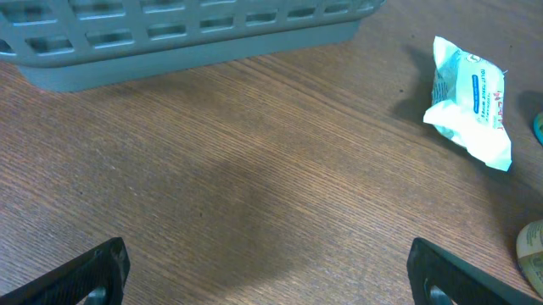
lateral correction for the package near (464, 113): right
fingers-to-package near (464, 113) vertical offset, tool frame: up by 0.8 centimetres
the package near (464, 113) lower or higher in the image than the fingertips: higher
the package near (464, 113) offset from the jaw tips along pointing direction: 14.1 centimetres
